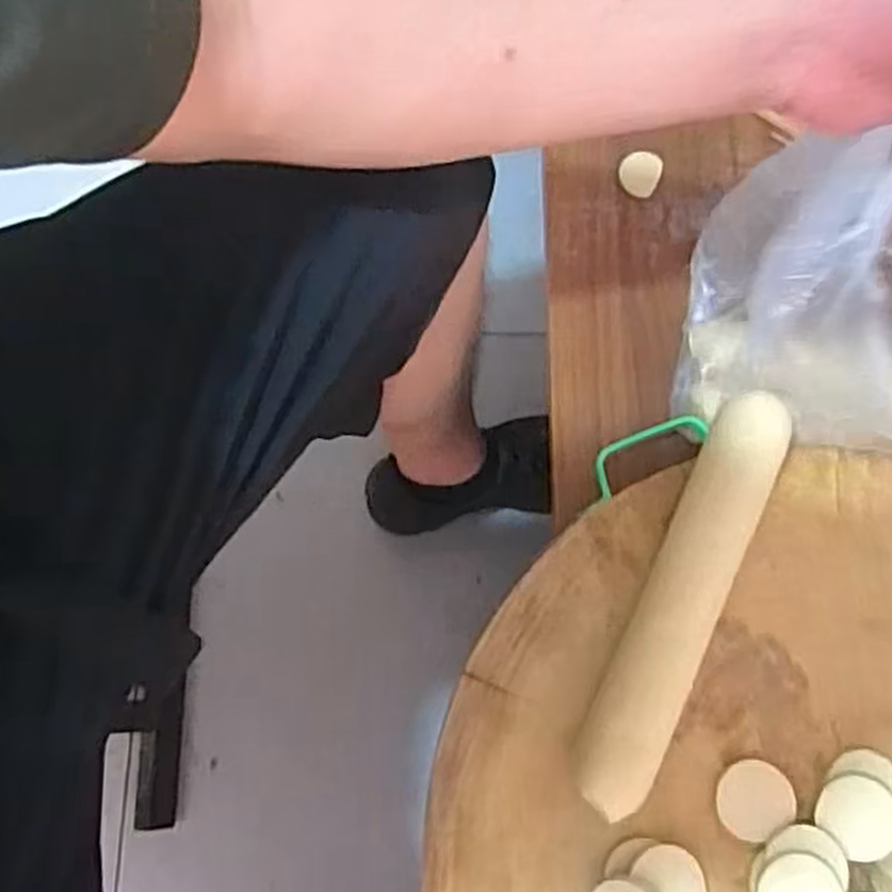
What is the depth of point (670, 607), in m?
0.458
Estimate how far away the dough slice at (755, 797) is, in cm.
46.5
